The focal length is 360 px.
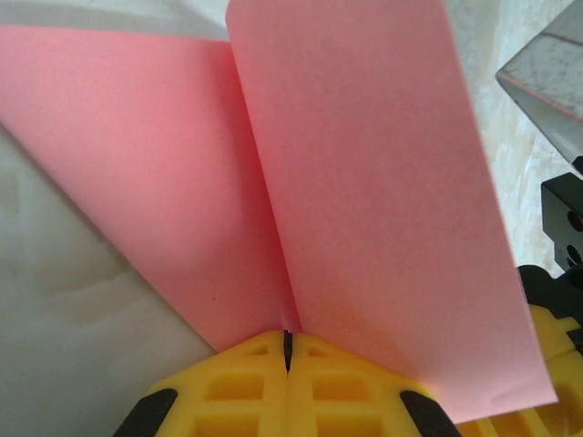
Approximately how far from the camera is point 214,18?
7.7cm

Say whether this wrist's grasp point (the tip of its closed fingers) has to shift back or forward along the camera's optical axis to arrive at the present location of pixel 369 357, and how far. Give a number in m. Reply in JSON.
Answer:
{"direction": "back", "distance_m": 0.017}

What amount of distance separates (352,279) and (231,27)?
57 millimetres

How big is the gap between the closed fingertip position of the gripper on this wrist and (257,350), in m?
0.01

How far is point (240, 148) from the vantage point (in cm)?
8.3

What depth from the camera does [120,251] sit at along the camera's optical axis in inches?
2.68

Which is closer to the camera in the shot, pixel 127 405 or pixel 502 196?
pixel 127 405

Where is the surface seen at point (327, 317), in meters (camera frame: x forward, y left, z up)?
(0.081, -0.010, -0.022)

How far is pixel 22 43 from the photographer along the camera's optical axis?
0.06 metres

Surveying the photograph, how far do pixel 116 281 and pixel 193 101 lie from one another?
0.04 metres

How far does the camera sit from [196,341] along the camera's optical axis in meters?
0.08

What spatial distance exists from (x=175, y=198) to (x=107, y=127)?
1.8 cm

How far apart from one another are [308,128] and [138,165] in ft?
0.11

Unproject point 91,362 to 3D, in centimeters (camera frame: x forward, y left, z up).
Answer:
(6.6, 3.6, -2.6)

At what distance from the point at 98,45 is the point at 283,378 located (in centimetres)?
7.0

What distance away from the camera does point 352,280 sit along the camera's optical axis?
0.07 metres

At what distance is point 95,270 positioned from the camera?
0.07m

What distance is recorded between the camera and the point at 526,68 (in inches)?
2.49

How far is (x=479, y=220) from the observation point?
0.06 m

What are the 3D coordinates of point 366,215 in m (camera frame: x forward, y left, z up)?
(0.065, -0.015, 0.001)

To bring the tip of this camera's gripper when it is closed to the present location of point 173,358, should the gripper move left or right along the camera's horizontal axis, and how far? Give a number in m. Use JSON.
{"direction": "left", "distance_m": 0.025}

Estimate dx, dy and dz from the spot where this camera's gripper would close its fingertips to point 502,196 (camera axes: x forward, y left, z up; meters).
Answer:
(0.108, -0.123, 0.049)
